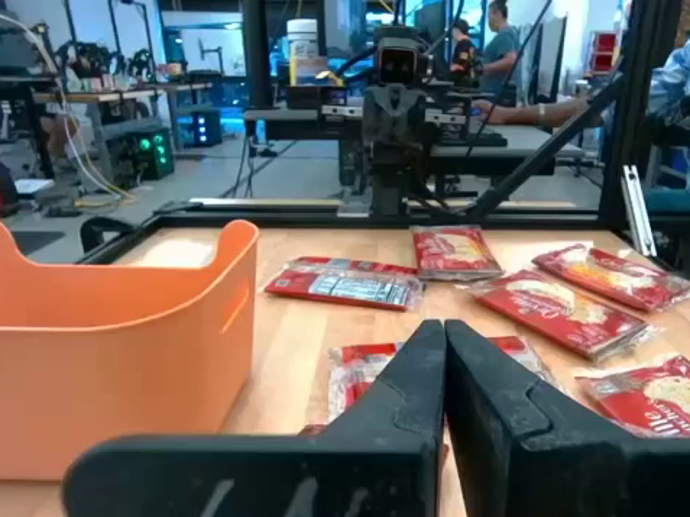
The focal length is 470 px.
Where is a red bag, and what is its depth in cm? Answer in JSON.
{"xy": [588, 326], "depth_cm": 44.4}
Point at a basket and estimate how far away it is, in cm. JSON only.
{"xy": [93, 354], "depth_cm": 22.3}
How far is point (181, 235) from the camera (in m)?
0.71
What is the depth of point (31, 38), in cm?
358.8
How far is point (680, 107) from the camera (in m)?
0.79
